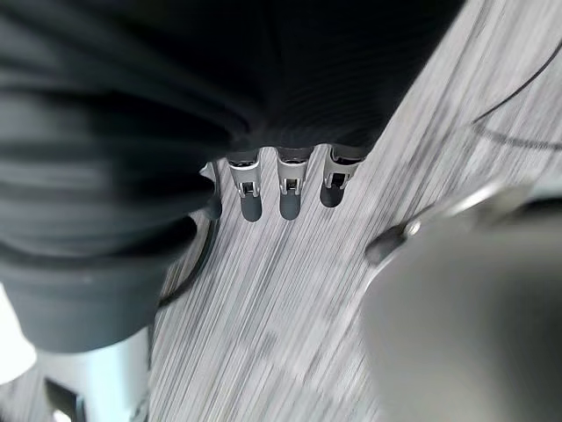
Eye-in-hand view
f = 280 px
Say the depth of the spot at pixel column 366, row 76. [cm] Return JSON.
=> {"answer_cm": 6.8}
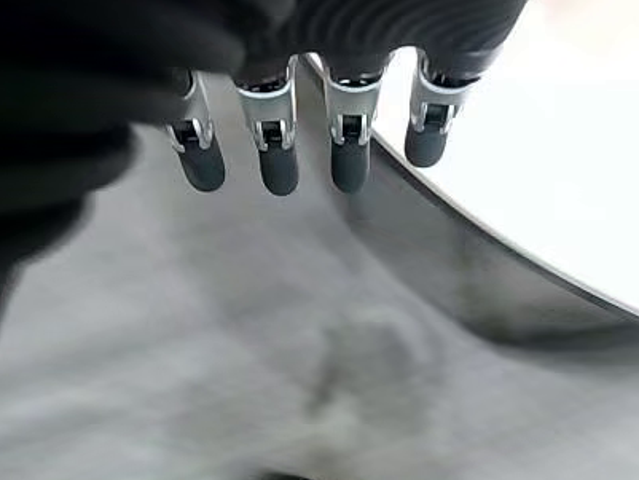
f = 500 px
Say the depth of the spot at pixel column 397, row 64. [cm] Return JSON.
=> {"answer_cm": 26.3}
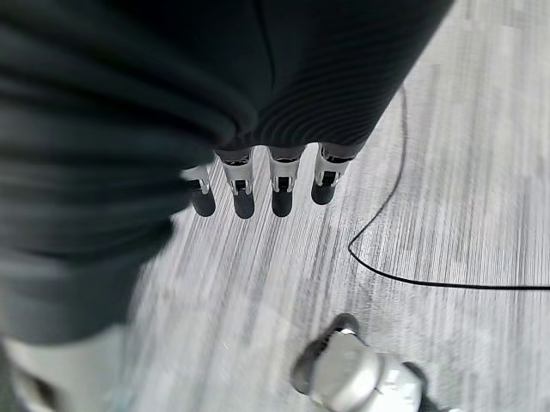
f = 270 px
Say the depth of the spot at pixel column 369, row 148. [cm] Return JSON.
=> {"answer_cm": 66.0}
